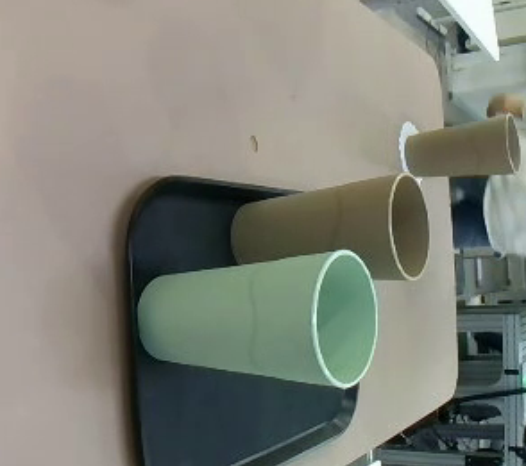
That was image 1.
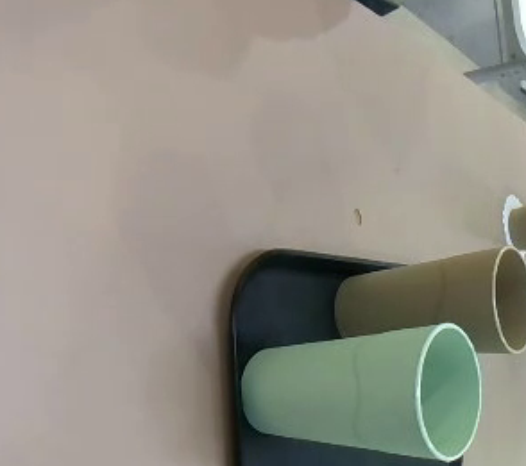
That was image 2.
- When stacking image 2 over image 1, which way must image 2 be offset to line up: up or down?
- up
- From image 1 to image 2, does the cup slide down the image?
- yes
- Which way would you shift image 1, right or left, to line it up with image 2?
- right
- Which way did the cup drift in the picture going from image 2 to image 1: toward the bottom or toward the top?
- toward the top
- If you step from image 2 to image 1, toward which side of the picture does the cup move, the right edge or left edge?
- left edge
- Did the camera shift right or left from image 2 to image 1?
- right
